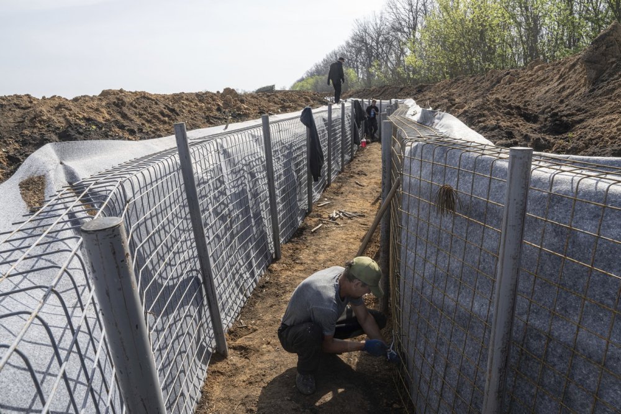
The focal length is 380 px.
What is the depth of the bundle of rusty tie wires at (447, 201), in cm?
217.0
